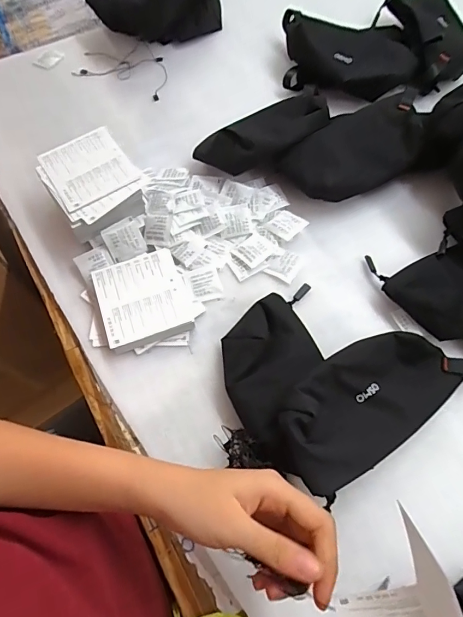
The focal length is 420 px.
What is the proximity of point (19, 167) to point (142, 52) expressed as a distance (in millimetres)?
301

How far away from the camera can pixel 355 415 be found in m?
0.373

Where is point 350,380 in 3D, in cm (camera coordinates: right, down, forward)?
(11.0, 6.7, 38.7)

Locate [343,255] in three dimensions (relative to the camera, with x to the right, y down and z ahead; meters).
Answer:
(0.133, -0.063, 0.497)

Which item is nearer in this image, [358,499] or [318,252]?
[358,499]

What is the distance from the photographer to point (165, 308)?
457 millimetres

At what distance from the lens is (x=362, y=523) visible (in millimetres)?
369

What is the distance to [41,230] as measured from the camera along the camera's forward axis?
54.0 centimetres

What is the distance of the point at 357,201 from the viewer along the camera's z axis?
528 millimetres

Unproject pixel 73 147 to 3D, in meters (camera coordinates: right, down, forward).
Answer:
(-0.196, -0.200, 0.520)

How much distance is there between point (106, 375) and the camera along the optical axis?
0.445m

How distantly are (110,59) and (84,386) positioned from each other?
569 millimetres

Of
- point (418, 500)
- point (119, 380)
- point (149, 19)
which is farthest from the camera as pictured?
point (149, 19)

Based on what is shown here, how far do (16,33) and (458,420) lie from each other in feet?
3.103

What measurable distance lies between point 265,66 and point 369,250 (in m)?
0.373

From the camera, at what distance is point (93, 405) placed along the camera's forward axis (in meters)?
0.438

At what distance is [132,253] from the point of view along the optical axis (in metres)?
0.502

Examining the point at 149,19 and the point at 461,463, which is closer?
the point at 461,463

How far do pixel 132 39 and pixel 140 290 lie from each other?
51.9cm

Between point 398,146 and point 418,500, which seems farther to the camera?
point 398,146

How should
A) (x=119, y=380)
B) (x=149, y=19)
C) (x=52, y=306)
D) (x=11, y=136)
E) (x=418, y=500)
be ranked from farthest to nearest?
(x=149, y=19)
(x=11, y=136)
(x=52, y=306)
(x=119, y=380)
(x=418, y=500)

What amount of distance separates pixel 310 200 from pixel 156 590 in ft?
1.458

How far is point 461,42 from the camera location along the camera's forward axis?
1.966ft
